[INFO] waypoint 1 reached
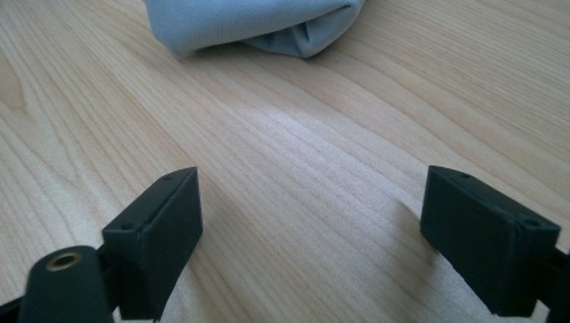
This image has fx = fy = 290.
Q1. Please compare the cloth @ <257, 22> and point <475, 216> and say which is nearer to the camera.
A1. point <475, 216>

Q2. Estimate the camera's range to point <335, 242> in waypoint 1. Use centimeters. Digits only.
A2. 9.8

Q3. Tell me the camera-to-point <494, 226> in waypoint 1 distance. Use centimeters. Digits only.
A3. 6.1

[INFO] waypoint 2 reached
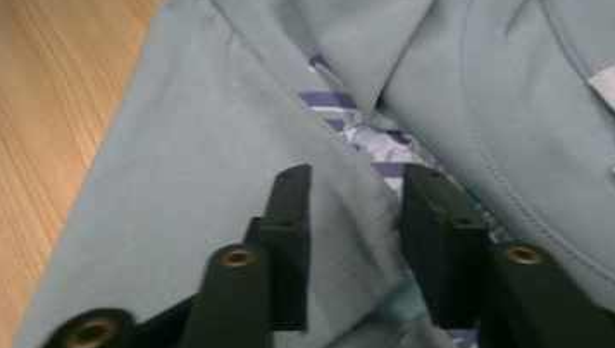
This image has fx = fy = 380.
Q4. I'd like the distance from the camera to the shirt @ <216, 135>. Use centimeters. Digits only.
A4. 12.8

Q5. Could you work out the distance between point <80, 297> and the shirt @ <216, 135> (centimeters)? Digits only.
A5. 6.0

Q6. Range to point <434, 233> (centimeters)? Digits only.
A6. 7.3

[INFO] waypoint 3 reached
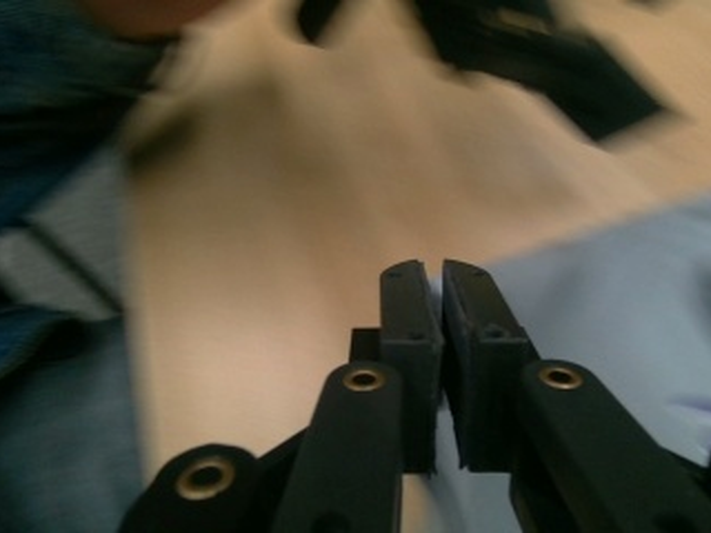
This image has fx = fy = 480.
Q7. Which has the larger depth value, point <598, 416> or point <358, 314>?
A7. point <358, 314>

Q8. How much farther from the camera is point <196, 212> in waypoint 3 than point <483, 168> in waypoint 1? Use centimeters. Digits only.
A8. 12.5

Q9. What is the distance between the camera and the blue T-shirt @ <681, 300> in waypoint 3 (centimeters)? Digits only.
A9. 18.7

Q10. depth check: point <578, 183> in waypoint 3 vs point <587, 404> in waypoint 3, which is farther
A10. point <578, 183> in waypoint 3

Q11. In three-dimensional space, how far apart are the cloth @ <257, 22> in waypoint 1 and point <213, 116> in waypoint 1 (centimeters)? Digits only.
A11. 4.2

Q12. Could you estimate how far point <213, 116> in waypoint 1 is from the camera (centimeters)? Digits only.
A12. 12.4

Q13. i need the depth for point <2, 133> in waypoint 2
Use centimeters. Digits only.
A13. 14.1

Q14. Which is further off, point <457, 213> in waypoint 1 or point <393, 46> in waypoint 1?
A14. point <393, 46> in waypoint 1

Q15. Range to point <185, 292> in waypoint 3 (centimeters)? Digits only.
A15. 21.6

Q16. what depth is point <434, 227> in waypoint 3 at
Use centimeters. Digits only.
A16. 21.8

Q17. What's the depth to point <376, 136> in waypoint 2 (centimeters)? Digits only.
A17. 12.5

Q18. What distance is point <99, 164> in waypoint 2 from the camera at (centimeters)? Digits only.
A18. 10.9

